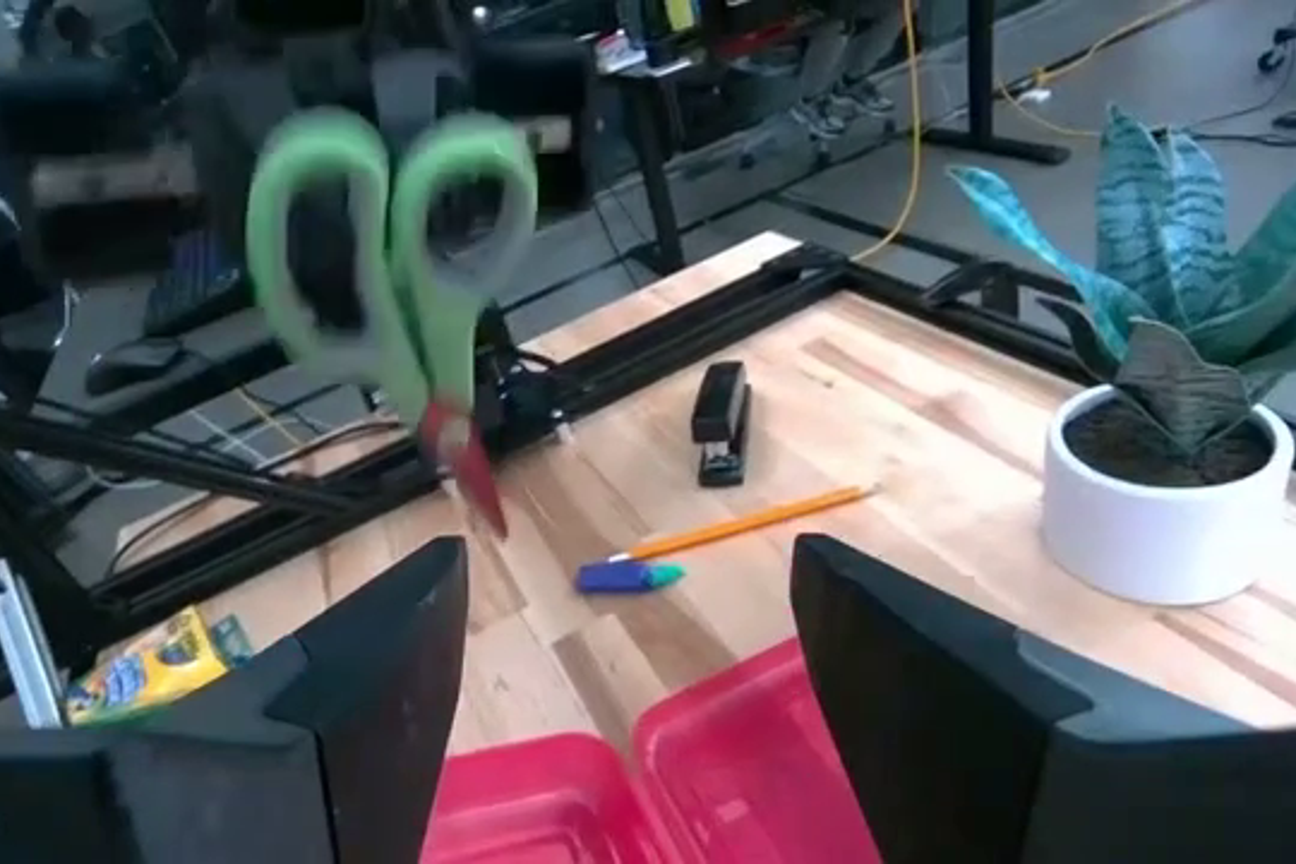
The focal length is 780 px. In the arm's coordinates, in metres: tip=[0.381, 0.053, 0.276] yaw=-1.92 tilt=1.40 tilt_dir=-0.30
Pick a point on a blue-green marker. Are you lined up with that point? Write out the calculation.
Blue-green marker: at (622, 572)
Going straight down, the gripper lands: below the picture
Error right in the picture ≈ -0.057 m
Error up in the picture ≈ 0.302 m
Picture right, in the arm's axes = (cos(yaw), sin(yaw)) = (cos(-1.92), sin(-1.92)) = (-0.342, -0.940)
Picture up, in the arm's axes = (-sin(yaw), cos(yaw)) = (0.940, -0.342)
Move = error right × picture right + error up × picture up = -0.057 × (-0.342, -0.940) + 0.302 × (0.940, -0.342) = (0.303, -0.050) m
Goal = tip + move = (0.381, 0.053) + (0.303, -0.050) = (0.684, 0.003) m
Length of the move = √(0.303² + (-0.050)²) = 0.307 m
Lined up (within 0.02 m)? 0.307 ≥ 0.02, so no
